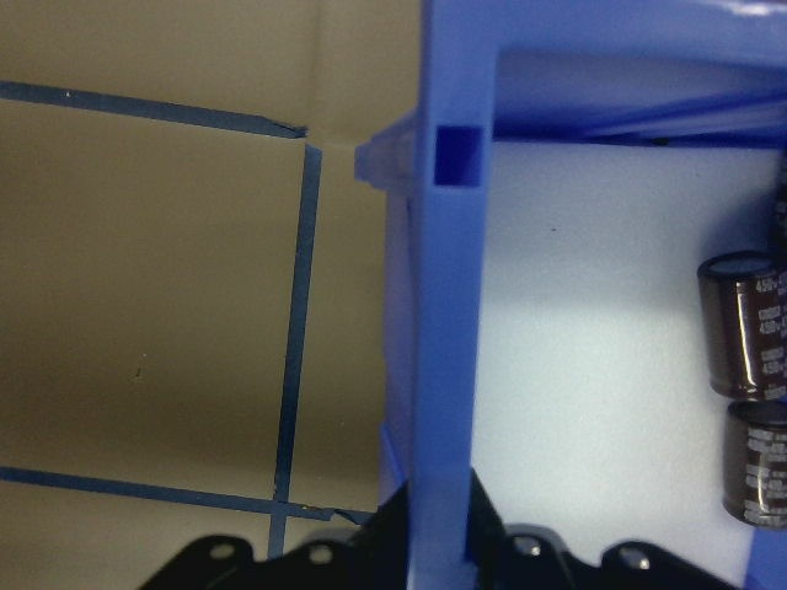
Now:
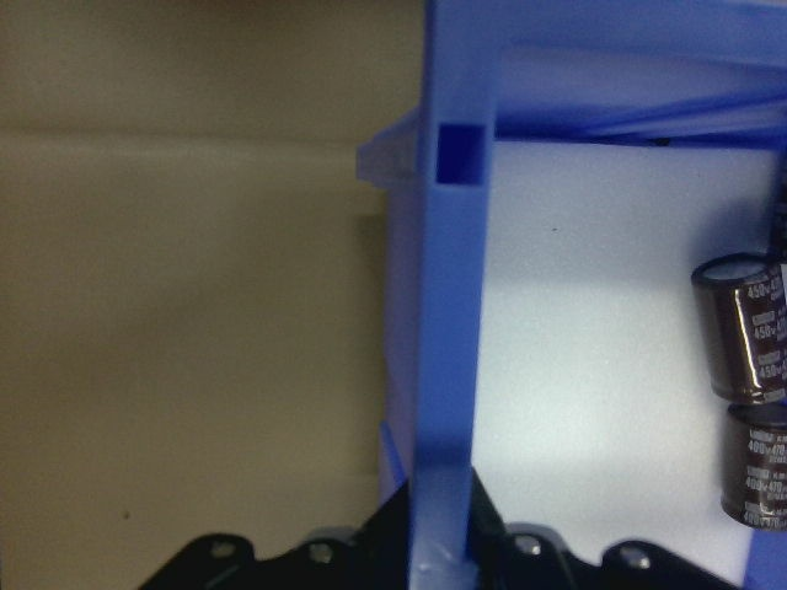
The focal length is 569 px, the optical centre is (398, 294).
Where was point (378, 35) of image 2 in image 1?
out of view
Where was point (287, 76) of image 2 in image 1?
out of view
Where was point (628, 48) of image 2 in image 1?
moved
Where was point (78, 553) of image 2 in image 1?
out of view
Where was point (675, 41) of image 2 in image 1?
moved
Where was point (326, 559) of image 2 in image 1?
on the gripper
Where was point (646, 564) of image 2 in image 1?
on the gripper
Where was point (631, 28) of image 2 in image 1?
moved
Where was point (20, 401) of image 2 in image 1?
out of view
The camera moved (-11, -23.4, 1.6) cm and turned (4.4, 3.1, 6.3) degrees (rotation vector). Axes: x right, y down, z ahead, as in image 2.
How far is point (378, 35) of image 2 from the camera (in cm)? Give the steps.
Match in image 1: out of view, so can't triangulate
Depth by eye: about 27.4 cm
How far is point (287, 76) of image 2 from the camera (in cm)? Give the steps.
Match in image 1: out of view, so can't triangulate
Depth by eye: about 27.4 cm
